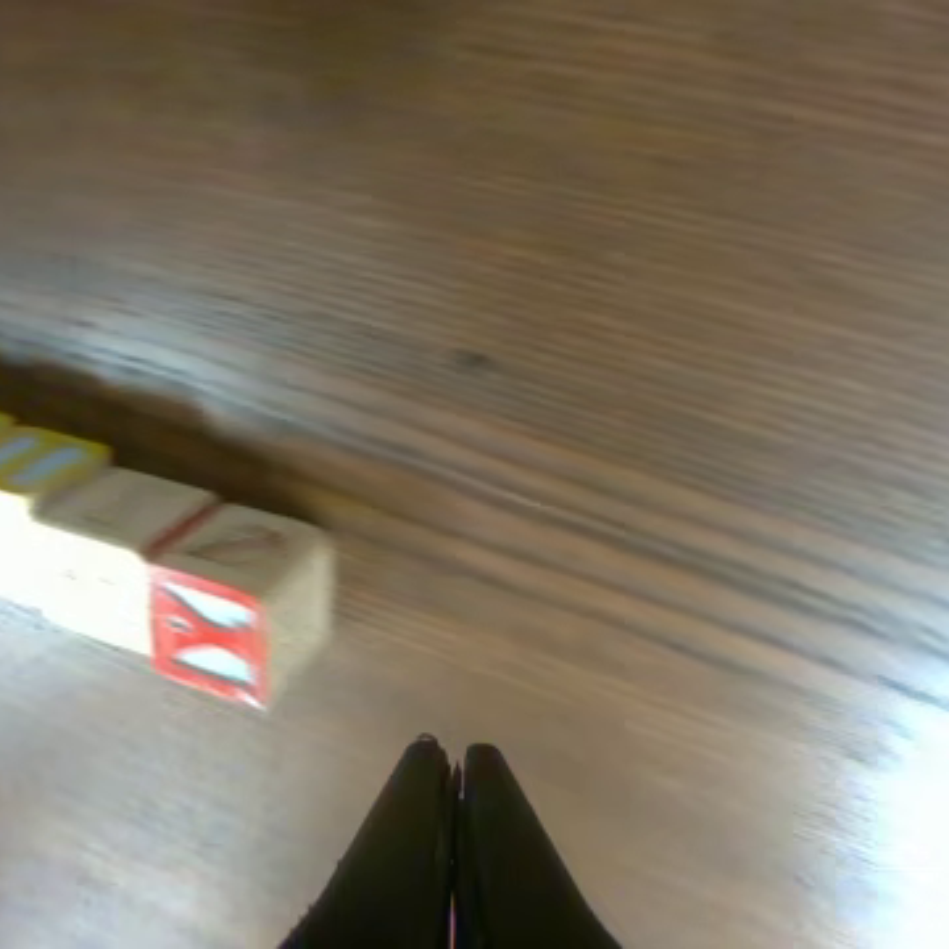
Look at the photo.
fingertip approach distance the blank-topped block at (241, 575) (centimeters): 8.1
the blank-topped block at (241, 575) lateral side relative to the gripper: left
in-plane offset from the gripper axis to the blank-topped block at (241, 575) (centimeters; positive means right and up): [-4.4, -2.3]
